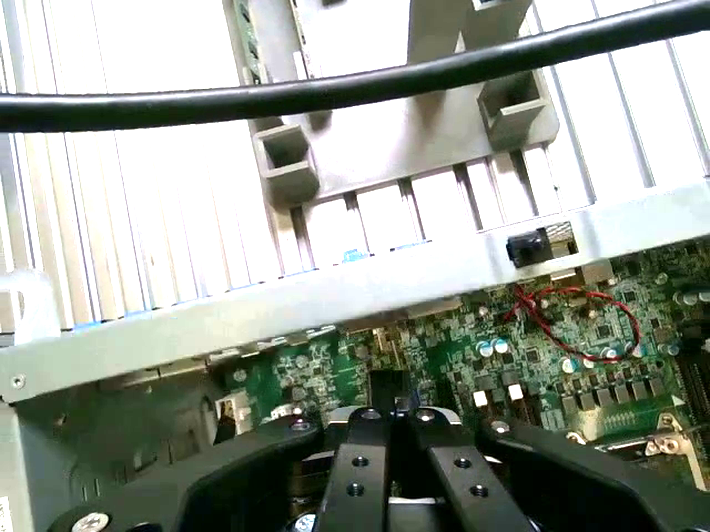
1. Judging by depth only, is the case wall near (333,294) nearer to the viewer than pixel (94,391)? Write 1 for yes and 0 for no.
1
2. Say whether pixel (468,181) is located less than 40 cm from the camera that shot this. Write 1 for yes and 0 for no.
1
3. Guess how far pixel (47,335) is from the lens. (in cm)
17
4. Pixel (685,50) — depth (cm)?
30
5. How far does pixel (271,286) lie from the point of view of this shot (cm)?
13
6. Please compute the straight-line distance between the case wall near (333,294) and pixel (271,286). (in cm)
2
